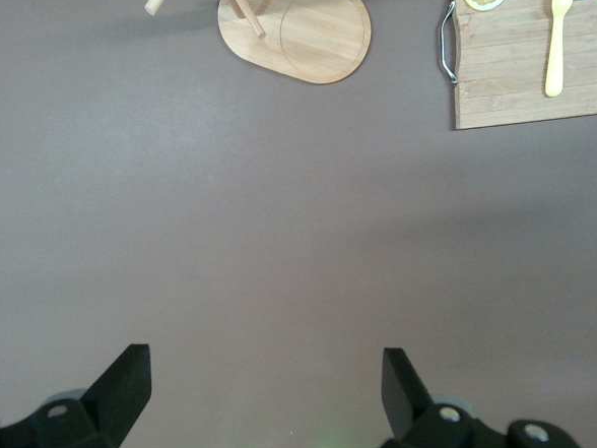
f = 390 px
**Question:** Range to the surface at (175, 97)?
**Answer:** 58 centimeters

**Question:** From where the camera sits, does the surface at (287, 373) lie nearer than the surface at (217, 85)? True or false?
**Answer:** false

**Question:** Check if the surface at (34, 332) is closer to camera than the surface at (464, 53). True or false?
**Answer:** false

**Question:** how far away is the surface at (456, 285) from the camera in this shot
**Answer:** 63 centimeters

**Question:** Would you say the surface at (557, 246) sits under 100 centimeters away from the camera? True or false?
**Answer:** true

